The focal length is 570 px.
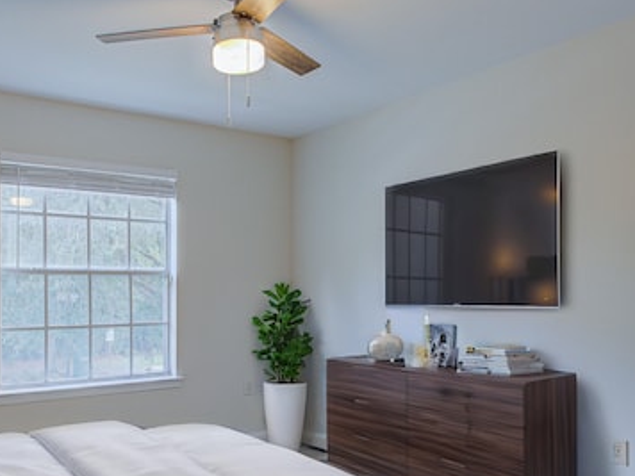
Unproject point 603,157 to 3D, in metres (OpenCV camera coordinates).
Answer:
(1.40, -0.39, 3.07)

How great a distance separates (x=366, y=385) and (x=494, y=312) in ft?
2.88

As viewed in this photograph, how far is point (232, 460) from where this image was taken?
6.71ft

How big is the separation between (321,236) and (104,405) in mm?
2129

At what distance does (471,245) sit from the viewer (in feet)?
11.5

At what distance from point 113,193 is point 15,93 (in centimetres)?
90

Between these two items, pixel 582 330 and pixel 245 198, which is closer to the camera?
pixel 582 330

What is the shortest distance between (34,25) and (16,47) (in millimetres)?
304

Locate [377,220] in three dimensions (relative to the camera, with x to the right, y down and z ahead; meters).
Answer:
(0.41, -0.12, 4.23)

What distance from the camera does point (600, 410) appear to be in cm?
300

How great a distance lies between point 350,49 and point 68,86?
5.83ft

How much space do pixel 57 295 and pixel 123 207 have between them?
798 millimetres

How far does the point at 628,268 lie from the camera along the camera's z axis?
9.69ft

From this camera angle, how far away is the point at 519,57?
3415mm

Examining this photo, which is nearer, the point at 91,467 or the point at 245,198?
the point at 91,467

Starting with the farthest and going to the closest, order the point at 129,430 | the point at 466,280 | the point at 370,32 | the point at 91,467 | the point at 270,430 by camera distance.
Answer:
the point at 270,430 → the point at 466,280 → the point at 370,32 → the point at 129,430 → the point at 91,467

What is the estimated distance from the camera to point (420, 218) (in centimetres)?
383

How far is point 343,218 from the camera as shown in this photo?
14.8ft

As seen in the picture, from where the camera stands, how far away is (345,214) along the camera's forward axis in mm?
4485

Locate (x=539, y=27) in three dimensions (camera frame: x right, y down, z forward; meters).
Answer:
(1.07, -1.03, 3.05)

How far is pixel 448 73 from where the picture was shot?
362 centimetres

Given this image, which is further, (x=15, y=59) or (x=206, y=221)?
(x=206, y=221)

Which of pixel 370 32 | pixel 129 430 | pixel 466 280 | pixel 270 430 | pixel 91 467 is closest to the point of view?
pixel 91 467
